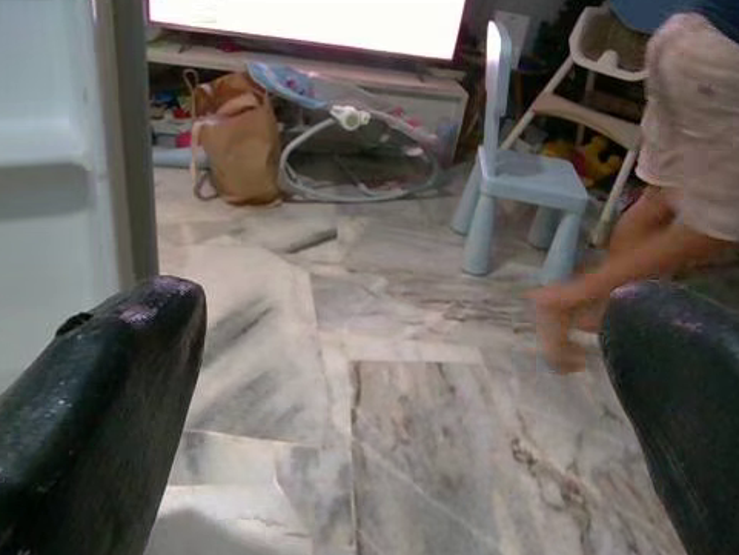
[INFO] camera proximity the spot at column 423, row 325 vs the spot at column 520, row 503: The spot at column 520, row 503
[INFO] camera range to the spot at column 391, row 477: 3.6 feet
[INFO] the spot at column 486, row 426 depth value: 4.0 feet
[INFO] the spot at column 423, row 405 camera depth: 4.1 feet
[INFO] direct distance the spot at column 520, row 503–the spot at column 112, row 235: 2.7 feet
[INFO] camera-to-spot at column 458, row 405 distance: 4.1 feet
[INFO] the spot at column 112, row 235 depth value: 1.8 feet
[INFO] the spot at column 458, row 405–the spot at column 486, row 426 distance: 0.2 feet
